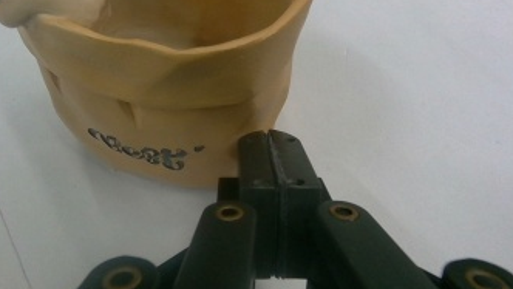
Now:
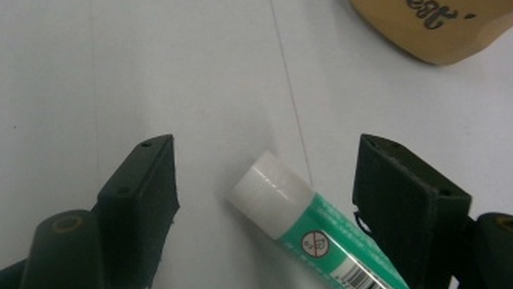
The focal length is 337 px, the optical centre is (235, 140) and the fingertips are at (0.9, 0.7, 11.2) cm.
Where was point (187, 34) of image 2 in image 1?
out of view
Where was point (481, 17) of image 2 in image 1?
[212, 145]
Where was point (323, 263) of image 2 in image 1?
out of view
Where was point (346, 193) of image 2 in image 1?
out of view
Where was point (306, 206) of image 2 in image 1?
out of view
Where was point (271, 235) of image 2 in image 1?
out of view
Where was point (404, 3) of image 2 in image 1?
[127, 155]
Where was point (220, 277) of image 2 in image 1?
out of view
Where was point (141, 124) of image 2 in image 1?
out of view
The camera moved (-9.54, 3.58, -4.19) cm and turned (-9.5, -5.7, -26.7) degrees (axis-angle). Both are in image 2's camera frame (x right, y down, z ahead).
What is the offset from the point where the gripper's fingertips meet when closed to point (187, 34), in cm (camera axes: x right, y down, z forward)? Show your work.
Match in image 1: out of view, so can't triangulate
Depth by eye ≈ 16.4 cm
Right of the camera = (x - centre x) * depth / focal length = (187 - 235) * 16.4 / 337 = -2.3 cm
Down from the camera = (y - centre y) * depth / focal length = (34 - 140) * 16.4 / 337 = -5.2 cm
Offset = (right, down, depth) - fingertips = (-2.3, -5.2, 16.4) - (0.9, 0.7, 11.2) = (-3.2, -5.9, 5.2) cm
Between the fingers? no
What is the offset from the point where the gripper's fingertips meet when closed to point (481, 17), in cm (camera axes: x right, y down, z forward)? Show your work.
Match in image 1: (212, 145)
Lens distortion: small
With the camera's turn undone = (212, 145) rotated by (9.5, 5.7, 26.7) degrees = (257, 87)
Shift in x = 257 - 481 = -224 px
Pixels from centre = 257 - 235 = 22 px
Depth = (focal length * move right - pixels from centre * move ahead) / shift = (337 * (-9.54) - 22 * (-4.19)) / (-224) = (-3214.98 - (-92.18)) / (-224) = -3122.8 / (-224) = 13.9 cm
Right of the camera = (x - centre x) * depth / focal length = (481 - 235) * 13.9 / 337 = 10.1 cm
Down from the camera = (y - centre y) * depth / focal length = (17 - 140) * 13.9 / 337 = -5.1 cm
Offset = (right, down, depth) - fingertips = (10.1, -5.1, 13.9) - (0.9, 0.7, 11.2) = (9.2, -5.8, 2.7) cm
Between the fingers? no
